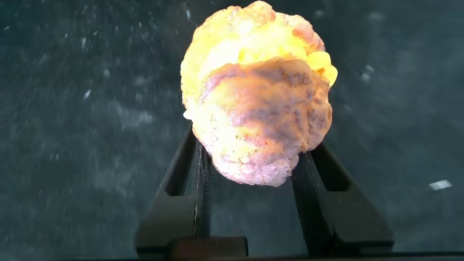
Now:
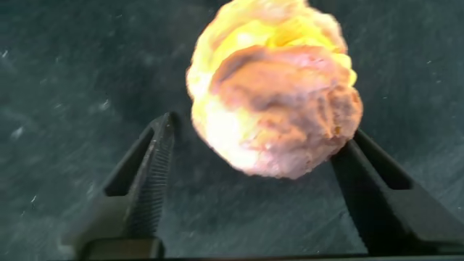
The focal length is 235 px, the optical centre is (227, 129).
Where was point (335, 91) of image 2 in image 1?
moved
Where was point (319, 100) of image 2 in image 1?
moved
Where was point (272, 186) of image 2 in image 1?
[431, 132]
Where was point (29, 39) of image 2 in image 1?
out of view
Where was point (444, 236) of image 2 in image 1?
on the gripper
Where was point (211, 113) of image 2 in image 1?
moved
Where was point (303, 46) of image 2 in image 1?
moved
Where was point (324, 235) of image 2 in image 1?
[435, 193]
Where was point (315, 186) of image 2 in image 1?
[454, 147]
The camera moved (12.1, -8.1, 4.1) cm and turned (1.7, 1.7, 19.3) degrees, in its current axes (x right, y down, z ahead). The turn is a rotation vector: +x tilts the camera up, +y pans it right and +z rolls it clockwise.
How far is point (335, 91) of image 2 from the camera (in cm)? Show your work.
Same point in image 1: it moved, so can't triangulate
Depth by eye: about 7.1 cm
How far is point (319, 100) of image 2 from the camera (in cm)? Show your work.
Same point in image 1: it moved, so can't triangulate
Depth by eye: about 6.8 cm
